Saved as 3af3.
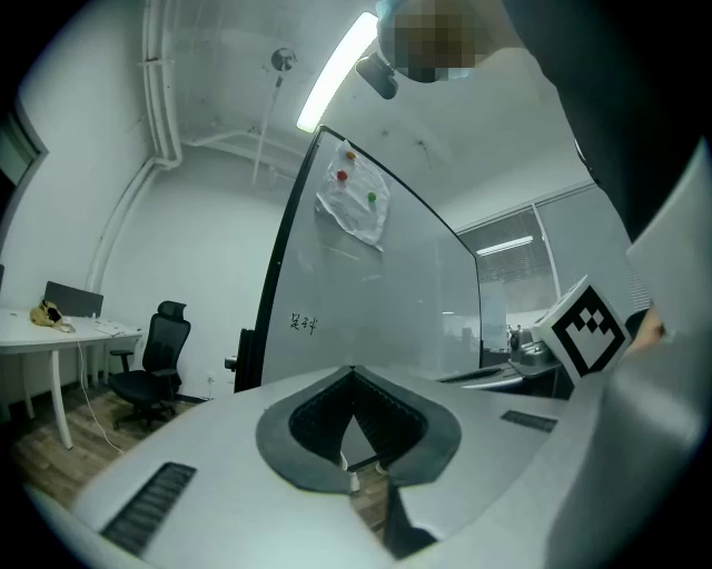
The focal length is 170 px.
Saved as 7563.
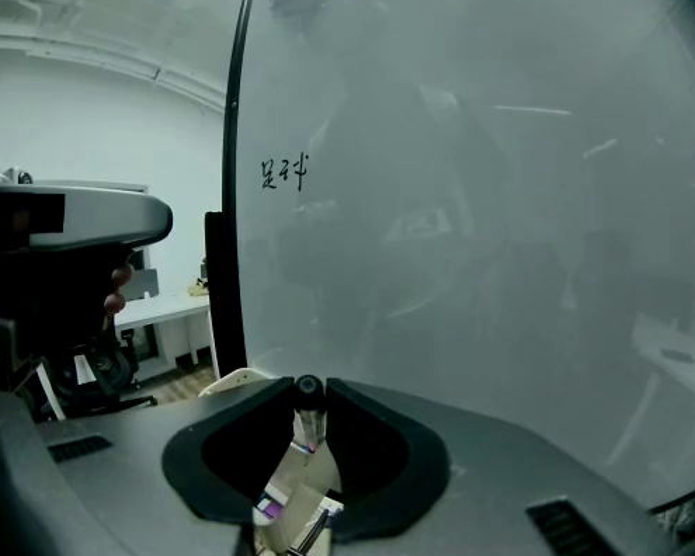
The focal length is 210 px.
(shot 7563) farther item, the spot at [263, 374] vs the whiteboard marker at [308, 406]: the spot at [263, 374]
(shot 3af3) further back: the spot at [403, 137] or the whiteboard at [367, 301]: the spot at [403, 137]
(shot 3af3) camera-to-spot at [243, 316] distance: 1.8 meters
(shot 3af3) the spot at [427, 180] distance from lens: 2.5 meters
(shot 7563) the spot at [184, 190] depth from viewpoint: 1.7 meters
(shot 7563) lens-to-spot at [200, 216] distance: 1.9 meters
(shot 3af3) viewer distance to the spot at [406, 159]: 2.3 meters
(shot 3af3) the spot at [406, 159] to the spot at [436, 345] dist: 2.9 meters
